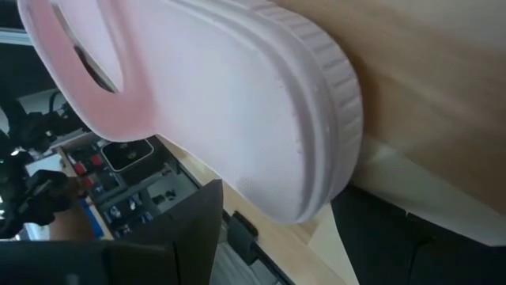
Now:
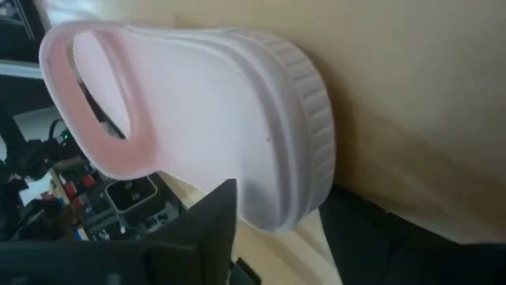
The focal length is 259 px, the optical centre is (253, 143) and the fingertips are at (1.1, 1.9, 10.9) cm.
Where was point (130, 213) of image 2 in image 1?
[126, 171]
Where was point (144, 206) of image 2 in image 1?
[141, 165]
